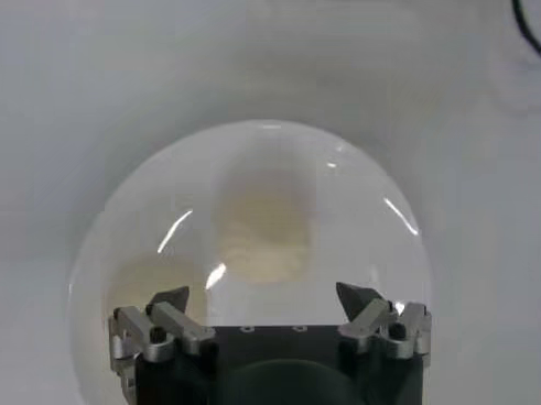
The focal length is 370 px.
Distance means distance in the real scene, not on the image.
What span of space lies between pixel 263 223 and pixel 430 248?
0.596 ft

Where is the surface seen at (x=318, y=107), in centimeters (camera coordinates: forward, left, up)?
(33.6, -4.3, 8.6)

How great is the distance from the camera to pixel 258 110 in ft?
1.04

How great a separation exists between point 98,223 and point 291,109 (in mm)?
187

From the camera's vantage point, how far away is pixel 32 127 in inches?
10.44

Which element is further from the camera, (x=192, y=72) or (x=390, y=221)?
(x=390, y=221)

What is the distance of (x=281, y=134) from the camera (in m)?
0.30

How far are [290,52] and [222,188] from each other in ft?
0.45

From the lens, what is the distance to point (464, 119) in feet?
1.27

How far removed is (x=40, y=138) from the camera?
26.7cm

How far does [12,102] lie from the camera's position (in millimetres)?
261

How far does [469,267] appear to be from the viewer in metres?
0.40

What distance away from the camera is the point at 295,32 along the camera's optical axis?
1.069 ft

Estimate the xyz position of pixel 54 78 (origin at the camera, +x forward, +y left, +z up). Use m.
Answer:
(0.268, 0.165, 0.094)

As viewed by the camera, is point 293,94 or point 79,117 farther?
point 293,94

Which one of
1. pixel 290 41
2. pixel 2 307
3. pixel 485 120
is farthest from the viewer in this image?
pixel 485 120

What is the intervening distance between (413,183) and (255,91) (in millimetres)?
182

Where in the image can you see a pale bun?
(262, 227)
